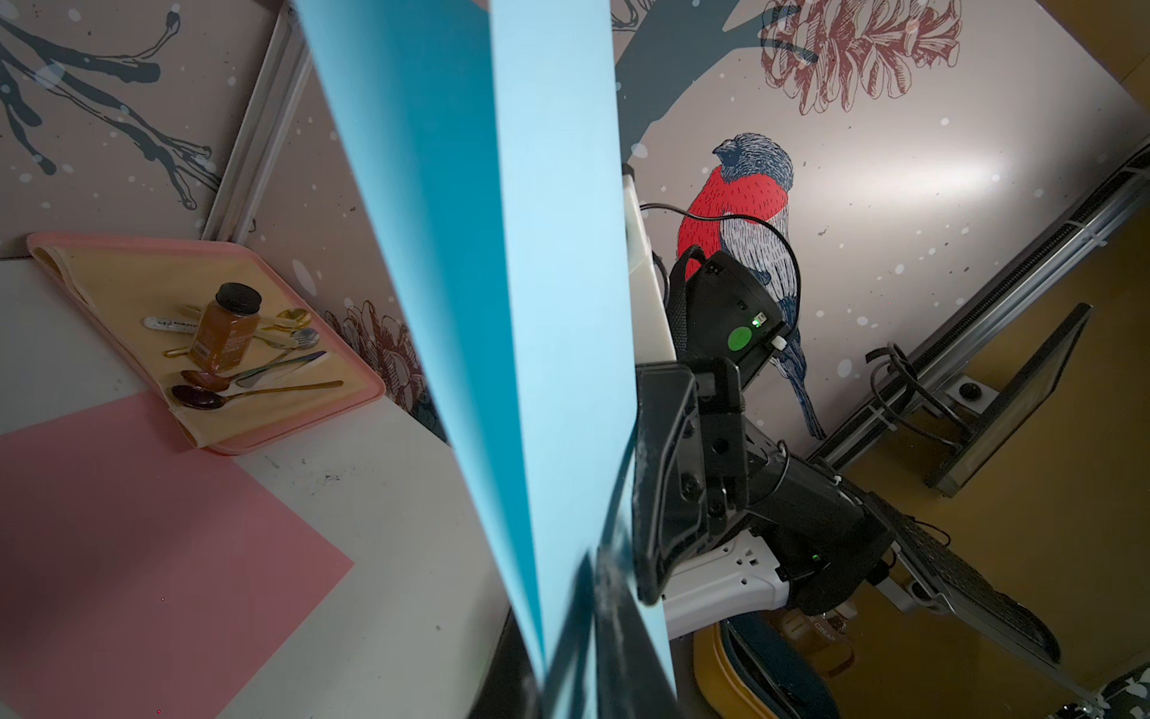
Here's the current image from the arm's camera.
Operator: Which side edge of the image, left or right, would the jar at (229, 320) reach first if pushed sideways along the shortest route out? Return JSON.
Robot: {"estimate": "left"}
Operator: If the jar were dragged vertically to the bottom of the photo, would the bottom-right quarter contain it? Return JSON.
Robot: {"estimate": "no"}
